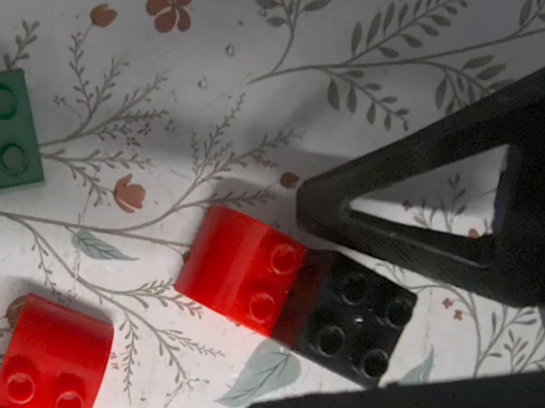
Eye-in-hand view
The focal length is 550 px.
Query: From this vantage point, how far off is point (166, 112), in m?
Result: 0.191 metres.
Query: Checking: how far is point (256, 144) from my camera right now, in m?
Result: 0.202 metres.
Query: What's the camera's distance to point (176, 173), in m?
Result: 0.191 metres.
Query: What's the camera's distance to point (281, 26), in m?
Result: 0.207 metres.
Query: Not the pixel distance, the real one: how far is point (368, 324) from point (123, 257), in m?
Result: 0.082 metres.
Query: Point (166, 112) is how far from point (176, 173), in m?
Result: 0.020 metres.
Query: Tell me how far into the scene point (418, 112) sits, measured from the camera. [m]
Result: 0.226 metres.
